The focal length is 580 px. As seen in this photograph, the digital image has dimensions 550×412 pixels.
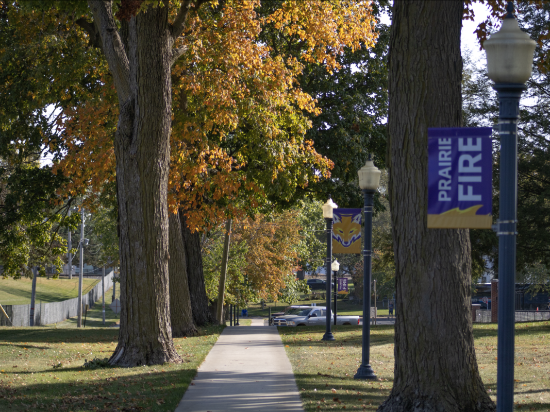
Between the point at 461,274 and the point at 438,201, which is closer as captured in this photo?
the point at 438,201

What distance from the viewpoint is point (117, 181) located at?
36.6 ft

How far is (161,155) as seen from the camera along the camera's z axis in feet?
36.3

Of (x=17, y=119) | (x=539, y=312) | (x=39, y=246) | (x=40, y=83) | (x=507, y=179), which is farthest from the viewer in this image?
(x=539, y=312)

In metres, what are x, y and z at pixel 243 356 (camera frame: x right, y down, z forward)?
(-0.68, 3.20, 12.36)

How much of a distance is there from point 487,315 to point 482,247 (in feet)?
62.2

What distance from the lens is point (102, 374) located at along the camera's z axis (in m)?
9.71

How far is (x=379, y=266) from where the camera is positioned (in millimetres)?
29524

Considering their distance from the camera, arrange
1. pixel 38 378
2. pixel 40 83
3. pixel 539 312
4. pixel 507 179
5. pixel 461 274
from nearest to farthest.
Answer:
1. pixel 507 179
2. pixel 461 274
3. pixel 38 378
4. pixel 40 83
5. pixel 539 312

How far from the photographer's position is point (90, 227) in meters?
59.6

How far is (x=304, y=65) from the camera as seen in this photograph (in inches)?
703

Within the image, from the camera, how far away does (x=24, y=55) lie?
588 inches

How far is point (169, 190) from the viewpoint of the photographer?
15.5 meters

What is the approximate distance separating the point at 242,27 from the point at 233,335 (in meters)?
8.82

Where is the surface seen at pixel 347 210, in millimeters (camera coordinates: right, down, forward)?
(1720, 104, 13776)

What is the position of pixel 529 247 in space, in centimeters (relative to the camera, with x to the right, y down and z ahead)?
(1016, 168, 2339)

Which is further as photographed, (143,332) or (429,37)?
(143,332)

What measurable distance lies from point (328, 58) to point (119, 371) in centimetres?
983

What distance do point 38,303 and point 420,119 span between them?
53232 mm

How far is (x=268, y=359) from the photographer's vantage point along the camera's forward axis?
12.0 m

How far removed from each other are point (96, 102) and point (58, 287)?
195 ft

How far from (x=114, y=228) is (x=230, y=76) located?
22.5 metres

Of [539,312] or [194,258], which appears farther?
[539,312]
